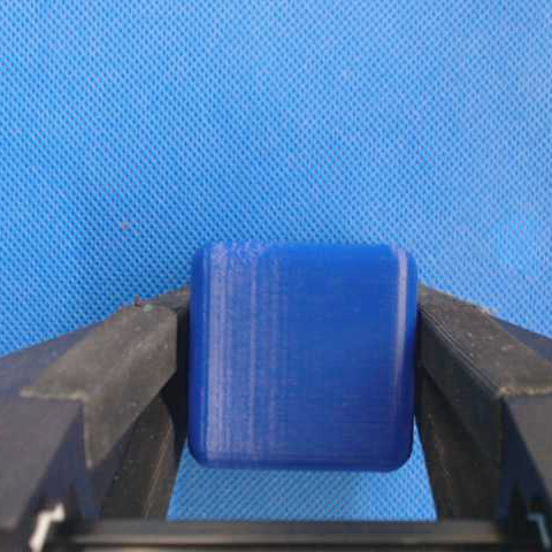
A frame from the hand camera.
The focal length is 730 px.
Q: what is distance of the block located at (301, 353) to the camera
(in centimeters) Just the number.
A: 13.2
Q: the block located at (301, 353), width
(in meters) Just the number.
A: 0.041
